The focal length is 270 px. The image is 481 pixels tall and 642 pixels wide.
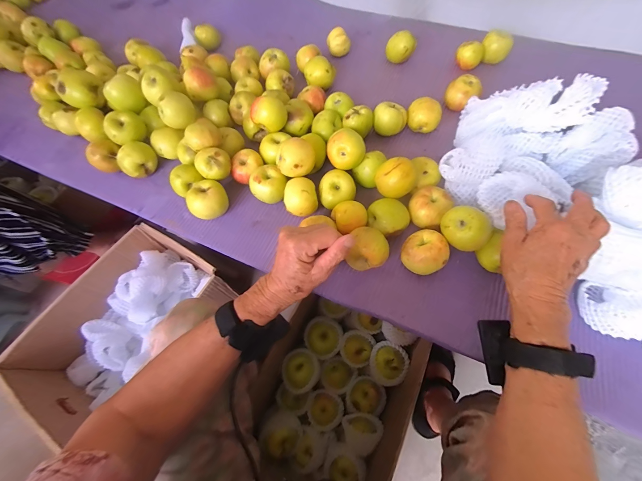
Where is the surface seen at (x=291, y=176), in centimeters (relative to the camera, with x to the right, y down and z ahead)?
(-4.8, -10.3, 43.7)

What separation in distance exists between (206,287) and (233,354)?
0.324 metres

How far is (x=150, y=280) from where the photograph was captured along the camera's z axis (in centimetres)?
64.9

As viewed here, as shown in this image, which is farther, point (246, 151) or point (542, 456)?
point (246, 151)

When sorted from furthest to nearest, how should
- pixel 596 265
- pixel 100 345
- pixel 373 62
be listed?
pixel 373 62 → pixel 100 345 → pixel 596 265

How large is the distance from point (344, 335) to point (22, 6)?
1.362 meters

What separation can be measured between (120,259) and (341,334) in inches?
23.09

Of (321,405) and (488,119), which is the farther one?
(321,405)

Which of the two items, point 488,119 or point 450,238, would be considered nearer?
point 450,238

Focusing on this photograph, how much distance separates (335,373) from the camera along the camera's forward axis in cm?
64.0

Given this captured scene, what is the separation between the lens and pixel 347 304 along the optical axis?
0.397m

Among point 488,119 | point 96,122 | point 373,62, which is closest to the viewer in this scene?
point 488,119

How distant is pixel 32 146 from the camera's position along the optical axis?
0.578 meters

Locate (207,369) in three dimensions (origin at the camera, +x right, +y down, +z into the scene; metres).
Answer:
(-0.125, 0.142, 0.299)

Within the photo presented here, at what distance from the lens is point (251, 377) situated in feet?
1.446

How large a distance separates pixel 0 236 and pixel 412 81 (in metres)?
0.990

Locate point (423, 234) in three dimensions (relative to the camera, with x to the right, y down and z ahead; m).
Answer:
(0.145, -0.009, 0.386)

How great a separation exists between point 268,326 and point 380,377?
34.4cm

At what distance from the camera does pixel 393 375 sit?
573 millimetres

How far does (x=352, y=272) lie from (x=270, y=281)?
0.146m

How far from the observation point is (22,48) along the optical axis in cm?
68.0

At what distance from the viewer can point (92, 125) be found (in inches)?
20.87

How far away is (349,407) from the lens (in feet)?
2.016
